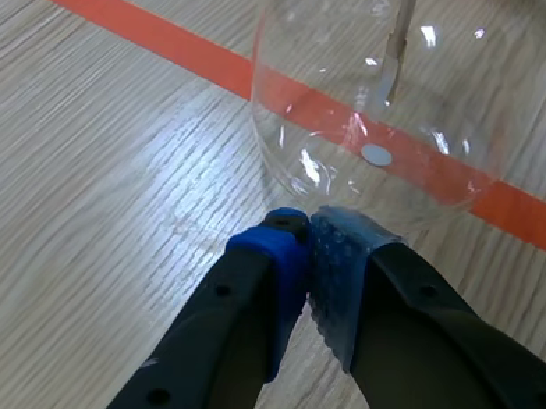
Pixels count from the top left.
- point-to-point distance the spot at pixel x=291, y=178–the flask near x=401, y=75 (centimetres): 7.3
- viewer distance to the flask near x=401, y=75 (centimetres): 23.8
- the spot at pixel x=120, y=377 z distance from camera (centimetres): 17.0
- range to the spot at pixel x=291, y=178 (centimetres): 20.8
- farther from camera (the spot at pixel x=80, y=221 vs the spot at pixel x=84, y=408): spot at pixel x=80, y=221
